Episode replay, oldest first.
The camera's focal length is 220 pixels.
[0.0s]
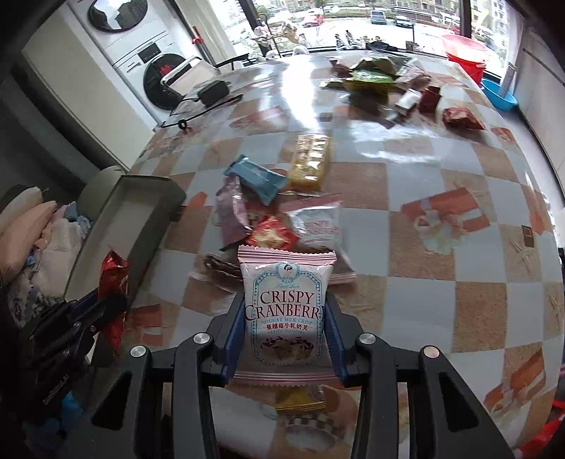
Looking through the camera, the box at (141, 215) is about 30 cm away.
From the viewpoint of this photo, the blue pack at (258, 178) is 23 cm away.
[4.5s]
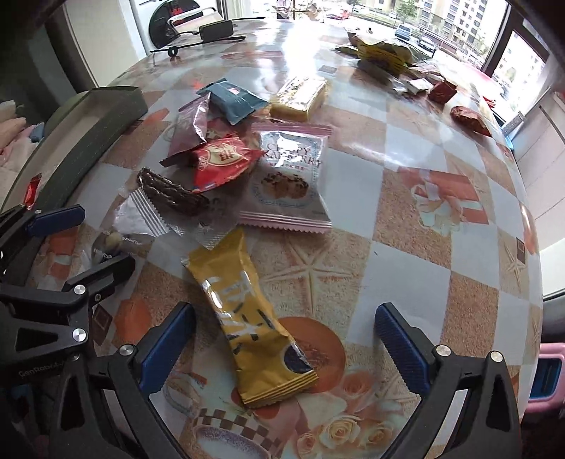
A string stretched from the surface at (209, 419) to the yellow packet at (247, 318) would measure 7 cm.
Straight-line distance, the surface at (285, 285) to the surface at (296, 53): 32 cm.
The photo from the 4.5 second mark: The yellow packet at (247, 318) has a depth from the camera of 10 cm.
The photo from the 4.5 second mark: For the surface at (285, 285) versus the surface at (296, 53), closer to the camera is the surface at (285, 285).
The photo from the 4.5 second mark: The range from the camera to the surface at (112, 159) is 16 cm.
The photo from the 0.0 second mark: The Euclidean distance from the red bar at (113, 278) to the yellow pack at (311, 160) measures 22 cm.
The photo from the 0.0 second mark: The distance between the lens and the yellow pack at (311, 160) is 22 cm.
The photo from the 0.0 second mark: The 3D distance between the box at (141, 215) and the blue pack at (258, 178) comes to 21 cm.
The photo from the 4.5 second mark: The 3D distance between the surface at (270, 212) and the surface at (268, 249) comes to 2 cm.
